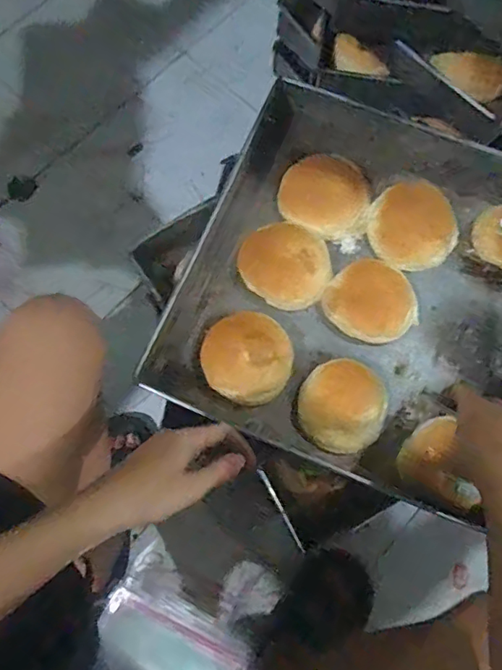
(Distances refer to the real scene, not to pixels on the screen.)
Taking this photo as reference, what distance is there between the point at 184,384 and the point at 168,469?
0.624 ft

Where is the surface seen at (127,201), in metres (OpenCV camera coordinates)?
(-0.222, -0.240, 0.933)

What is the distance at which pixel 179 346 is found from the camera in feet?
1.94

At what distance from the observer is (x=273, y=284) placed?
1.936ft

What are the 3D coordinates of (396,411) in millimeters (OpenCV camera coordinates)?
(160, 84, 570)

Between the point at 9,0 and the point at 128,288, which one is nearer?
the point at 128,288

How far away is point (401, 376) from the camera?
1.895ft

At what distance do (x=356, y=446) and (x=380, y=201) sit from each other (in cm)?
29.1

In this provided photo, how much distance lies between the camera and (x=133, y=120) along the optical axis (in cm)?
97.3

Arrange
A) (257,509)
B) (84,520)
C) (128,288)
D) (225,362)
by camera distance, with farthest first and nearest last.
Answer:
(128,288), (257,509), (225,362), (84,520)

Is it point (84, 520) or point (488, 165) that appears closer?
point (84, 520)

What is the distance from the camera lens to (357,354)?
0.60 m

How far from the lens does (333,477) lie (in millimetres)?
579

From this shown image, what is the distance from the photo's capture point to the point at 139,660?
44.8cm

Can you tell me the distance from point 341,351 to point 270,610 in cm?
42.2

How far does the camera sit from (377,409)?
0.55m

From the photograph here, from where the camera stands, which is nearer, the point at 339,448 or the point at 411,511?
the point at 339,448

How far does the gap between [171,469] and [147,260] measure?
317mm

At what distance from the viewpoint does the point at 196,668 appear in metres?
0.45

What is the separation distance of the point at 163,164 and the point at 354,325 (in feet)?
1.83

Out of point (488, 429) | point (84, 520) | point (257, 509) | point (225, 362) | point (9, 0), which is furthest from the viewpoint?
point (9, 0)

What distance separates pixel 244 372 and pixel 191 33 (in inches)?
31.65

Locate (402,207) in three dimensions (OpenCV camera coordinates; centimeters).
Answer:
(18.1, -15.2, 61.9)
